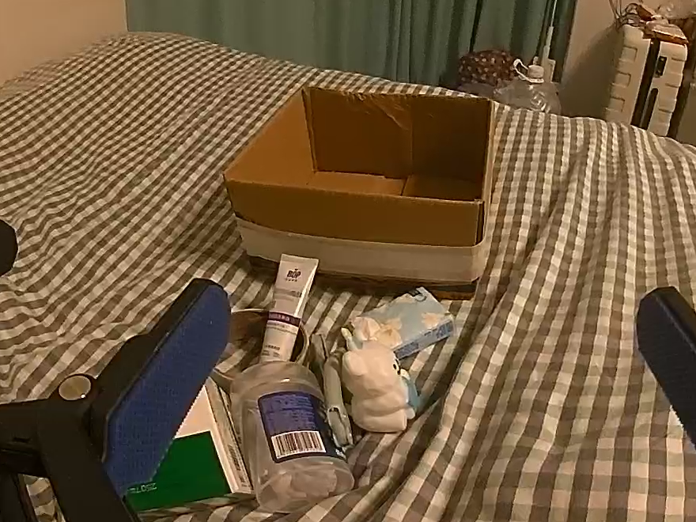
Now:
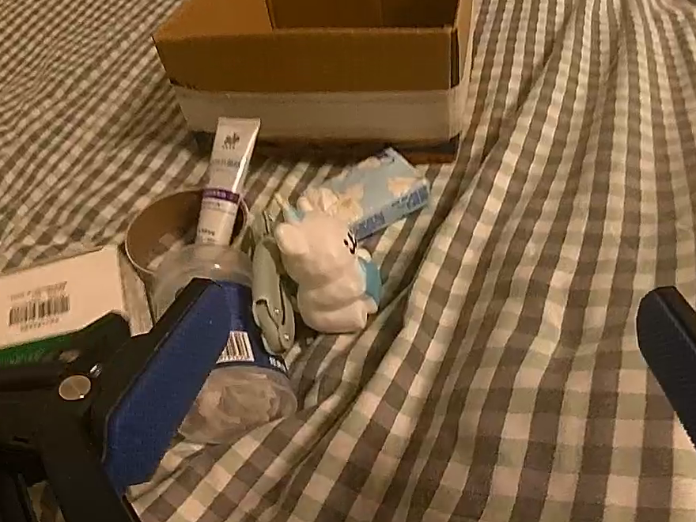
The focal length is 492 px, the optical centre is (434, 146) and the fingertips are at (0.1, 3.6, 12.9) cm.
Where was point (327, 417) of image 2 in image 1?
[380, 493]
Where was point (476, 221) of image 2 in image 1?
[492, 352]
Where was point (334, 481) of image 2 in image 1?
out of view
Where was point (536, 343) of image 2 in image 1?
[538, 443]
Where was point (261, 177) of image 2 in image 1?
[310, 301]
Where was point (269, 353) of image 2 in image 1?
[337, 446]
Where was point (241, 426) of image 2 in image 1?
[306, 499]
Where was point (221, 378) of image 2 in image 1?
[294, 465]
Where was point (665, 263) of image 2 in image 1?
[634, 388]
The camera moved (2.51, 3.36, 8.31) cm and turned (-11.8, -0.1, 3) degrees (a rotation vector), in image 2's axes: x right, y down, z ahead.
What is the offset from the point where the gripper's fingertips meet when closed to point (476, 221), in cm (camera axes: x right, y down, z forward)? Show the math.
Match in image 1: (492, 352)
Lens distortion: too large to triangulate
Depth ≈ 27.6 cm
Right of the camera = (x - centre x) * depth / focal length = (476 - 434) * 27.6 / 492 = 2.4 cm
Down from the camera = (y - centre y) * depth / focal length = (221 - 146) * 27.6 / 492 = 4.2 cm
From the fingertips = (right, down, depth) - fingertips = (2.4, 4.2, 27.6) - (0.1, 3.6, 12.9) = (2.3, 0.6, 14.7) cm
Is that point where the fingertips would close? no
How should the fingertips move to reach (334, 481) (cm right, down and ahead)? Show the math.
Match in image 1: out of view, so can't triangulate
Depth ≈ 15.2 cm
Right of the camera ≈ -3.8 cm
Down from the camera ≈ 12.7 cm
From the fingertips = (right, down, depth) - fingertips = (-3.8, 12.7, 15.2) - (0.1, 3.6, 12.9) = (-3.9, 9.1, 2.3) cm
Is that point where the fingertips would close? no
